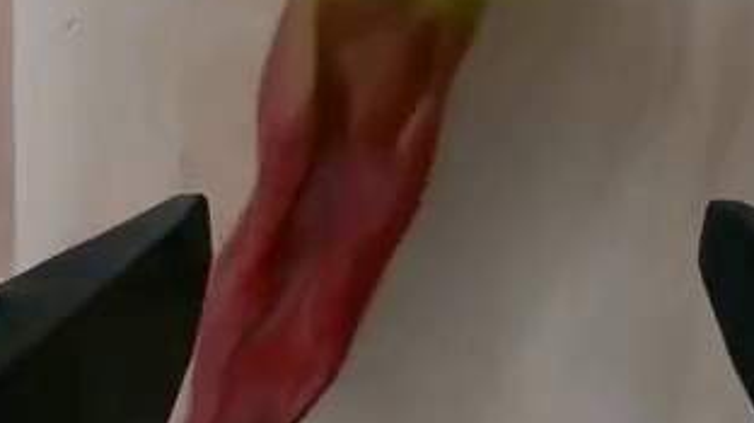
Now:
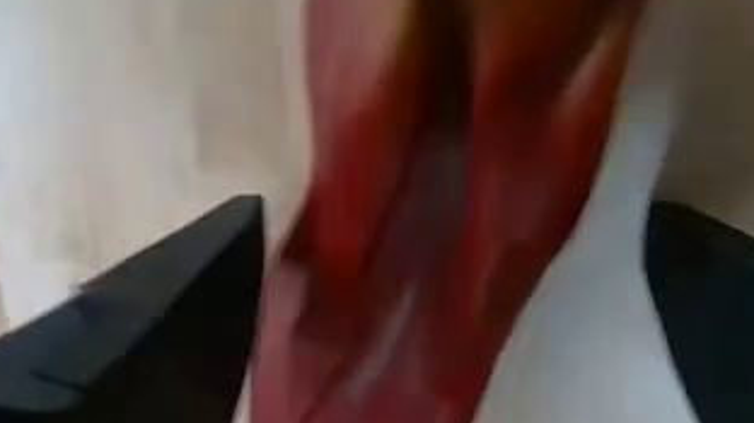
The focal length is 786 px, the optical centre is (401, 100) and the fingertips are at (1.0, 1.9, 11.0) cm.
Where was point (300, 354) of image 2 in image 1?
[235, 303]
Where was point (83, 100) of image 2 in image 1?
[103, 132]
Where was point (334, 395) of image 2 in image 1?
[252, 339]
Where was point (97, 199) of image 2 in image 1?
[101, 202]
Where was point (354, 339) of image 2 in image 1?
[268, 297]
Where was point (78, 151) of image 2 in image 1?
[93, 167]
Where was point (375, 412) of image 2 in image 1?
[277, 354]
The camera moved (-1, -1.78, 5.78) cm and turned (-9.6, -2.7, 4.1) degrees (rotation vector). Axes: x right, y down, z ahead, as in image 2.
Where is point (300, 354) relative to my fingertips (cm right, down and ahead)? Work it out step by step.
In image 1: (235, 303)
Lens distortion: small
Corrected for the turn = (235, 303) rotated by (9.6, 2.7, -4.1) degrees = (287, 176)
Parallax in y = 176 − 354 = -178 px
Pixels from centre = 176 − 100 = 76 px
Depth = (focal length × move down − pixels from centre × move ahead) ÷ parallax = (786 × (-1.78) − 76 × 5.78) ÷ (-178) = (-1399.08 − 439.28) ÷ (-178) = -1838.36 ÷ (-178) = 10.3 cm
Right of the camera = (x − centre x) × depth ÷ focal length = (300 − 401) × 10.3 ÷ 786 = -1.3 cm
Down from the camera = (y − centre y) × depth ÷ focal length = (354 − 100) × 10.3 ÷ 786 = 3.3 cm
Offset = (right, down, depth) − fingertips = (-1.3, 3.3, 10.3) − (1.0, 1.9, 11.0) = (-2.3, 1.4, -0.7) cm
Would the fingertips close on that exact spot? maybe
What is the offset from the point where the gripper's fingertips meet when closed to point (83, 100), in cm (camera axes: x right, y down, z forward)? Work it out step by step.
In image 1: (103, 132)
Lens distortion: small
Corrected for the turn = (103, 132) rotated by (9.6, 2.7, -4.1) degrees = (142, 20)
Parallax in y = 20 − 100 = -80 px
Pixels from centre = 20 − 100 = -80 px
Depth = (focal length × move down − pixels from centre × move ahead) ÷ parallax = (786 × (-1.78) − (-80) × 5.78) ÷ (-80) = (-1399.08 − (-462.4)) ÷ (-80) = -936.68 ÷ (-80) = 11.7 cm
Right of the camera = (x − centre x) × depth ÷ focal length = (83 − 401) × 11.7 ÷ 786 = -4.7 cm
Down from the camera = (y − centre y) × depth ÷ focal length = (100 − 100) × 11.7 ÷ 786 = 0.0 cm
Offset = (right, down, depth) − fingertips = (-4.7, 0.0, 11.7) − (1.0, 1.9, 11.0) = (-5.7, -1.9, 0.7) cm
Would the fingertips close on that exact spot? no
